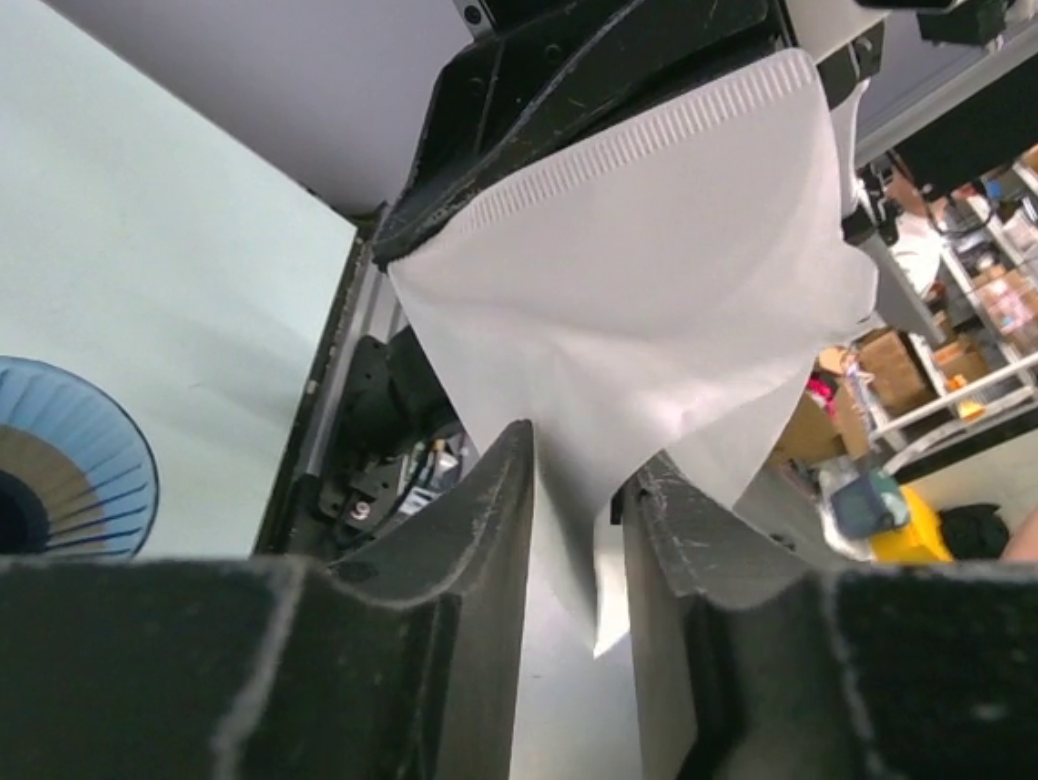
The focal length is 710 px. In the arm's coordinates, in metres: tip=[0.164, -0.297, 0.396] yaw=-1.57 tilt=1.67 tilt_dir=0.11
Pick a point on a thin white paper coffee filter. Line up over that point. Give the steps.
Thin white paper coffee filter: at (658, 277)
Where the gripper would land: (576, 432)
Gap right in the image ≈ -0.005 m, after correcting for the viewing angle (in raw pixels, the point is right of the landing spot)
Gap up in the image ≈ 0.022 m
Image right, in the arm's axes = (cos(yaw), sin(yaw)) = (cos(-1.57), sin(-1.57)) = (0.001, -1.000)
Image up, in the arm's axes = (-sin(yaw), cos(yaw)) = (1.000, 0.001)
Move = gap right × image right + gap up × image up = -0.005 × (0.001, -1.000) + 0.022 × (1.000, 0.001) = (0.022, 0.005) m
Target = tip + move = (0.164, -0.297) + (0.022, 0.005) = (0.186, -0.292) m
Distance to move = √(0.022² + 0.005²) = 0.023 m
Lined up to begin with (within 0.02 m)? 0.023 ≥ 0.02, so no
